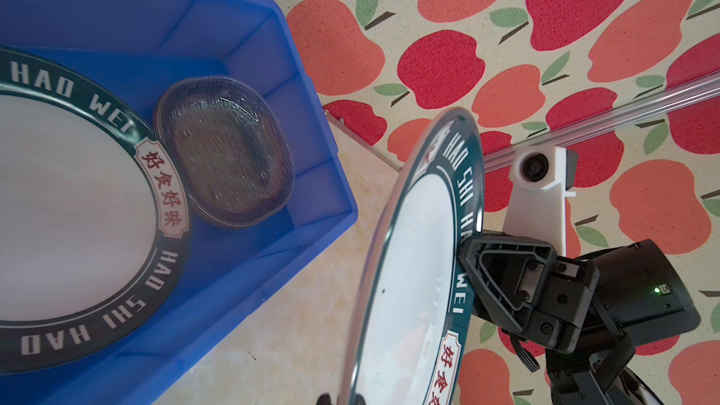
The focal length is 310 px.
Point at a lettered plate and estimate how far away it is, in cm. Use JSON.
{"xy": [44, 208], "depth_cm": 20.5}
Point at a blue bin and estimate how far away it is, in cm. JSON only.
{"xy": [146, 24], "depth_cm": 26.4}
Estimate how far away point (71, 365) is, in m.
0.21
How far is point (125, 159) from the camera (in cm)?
24.2
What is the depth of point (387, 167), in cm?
73.6
